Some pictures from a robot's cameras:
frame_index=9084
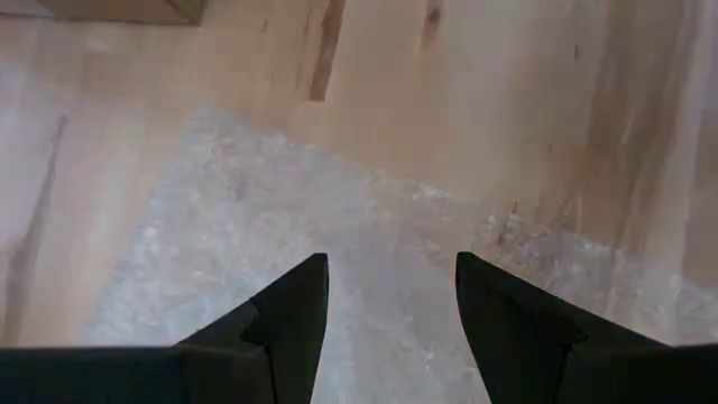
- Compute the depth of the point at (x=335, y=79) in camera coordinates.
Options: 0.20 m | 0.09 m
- 0.20 m
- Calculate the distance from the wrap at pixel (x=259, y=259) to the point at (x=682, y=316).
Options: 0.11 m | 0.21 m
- 0.21 m
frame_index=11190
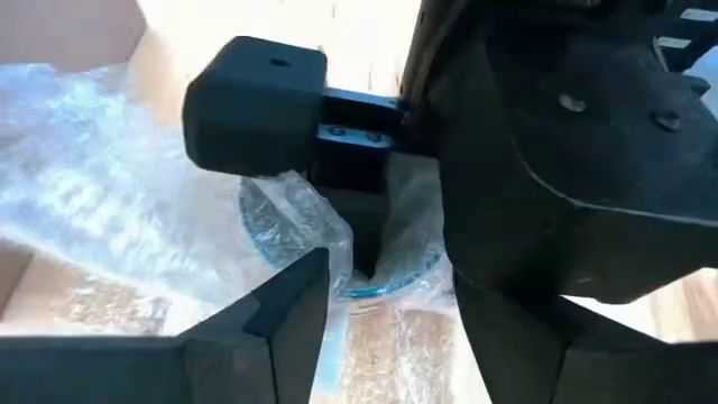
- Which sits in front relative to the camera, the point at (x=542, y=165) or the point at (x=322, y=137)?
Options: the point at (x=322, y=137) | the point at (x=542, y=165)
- the point at (x=542, y=165)
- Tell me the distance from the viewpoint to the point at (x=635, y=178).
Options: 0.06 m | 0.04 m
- 0.06 m
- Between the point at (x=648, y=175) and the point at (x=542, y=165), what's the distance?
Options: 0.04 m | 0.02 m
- 0.02 m
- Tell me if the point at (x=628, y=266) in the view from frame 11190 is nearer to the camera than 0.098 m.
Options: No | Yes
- Yes
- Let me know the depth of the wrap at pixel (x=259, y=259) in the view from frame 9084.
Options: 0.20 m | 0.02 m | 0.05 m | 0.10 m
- 0.20 m
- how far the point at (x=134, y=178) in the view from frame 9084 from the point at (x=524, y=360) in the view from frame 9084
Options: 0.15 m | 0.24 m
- 0.24 m
